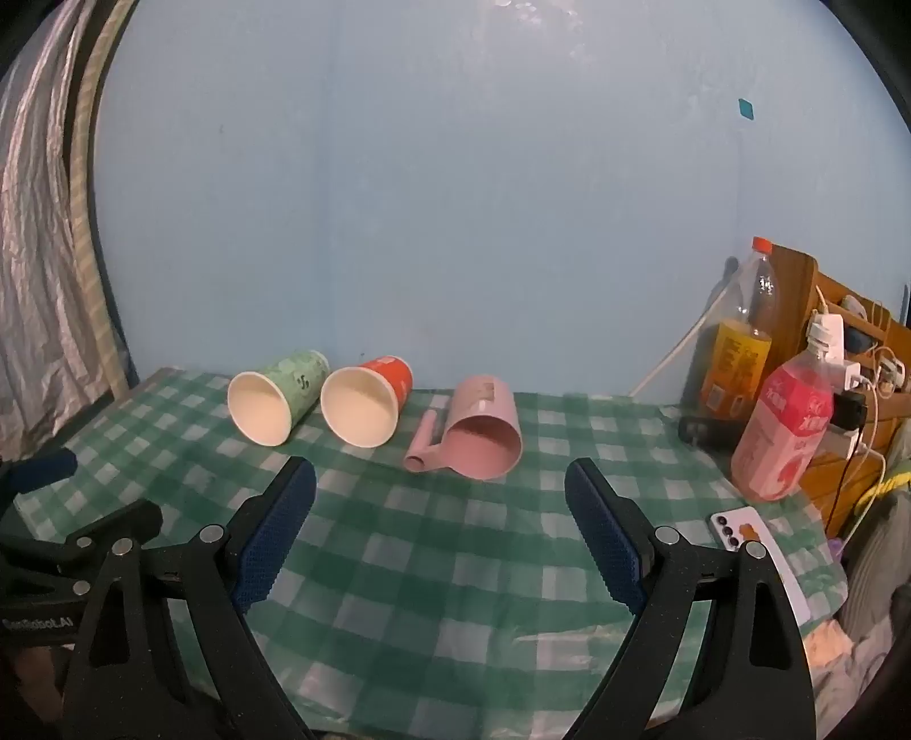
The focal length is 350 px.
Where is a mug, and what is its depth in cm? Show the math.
Location: (482, 435)
Edge pixels: (460, 474), (472, 376)
Apparent size = sqrt((472 - 460)^2 + (474 - 376)^2) = 99 px
Physical size ≈ 10.0 cm
Distance from the camera = focal length * physical size / apparent size = 350 * 10.0 / 99 = 35.4 cm
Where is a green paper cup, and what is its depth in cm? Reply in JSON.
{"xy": [273, 409], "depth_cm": 38.8}
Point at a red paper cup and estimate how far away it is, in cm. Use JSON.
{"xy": [362, 399], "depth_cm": 38.9}
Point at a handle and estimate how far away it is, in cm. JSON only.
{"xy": [422, 456], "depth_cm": 32.0}
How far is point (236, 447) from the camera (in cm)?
33.5
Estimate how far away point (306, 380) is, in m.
0.38
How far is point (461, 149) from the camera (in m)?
0.34
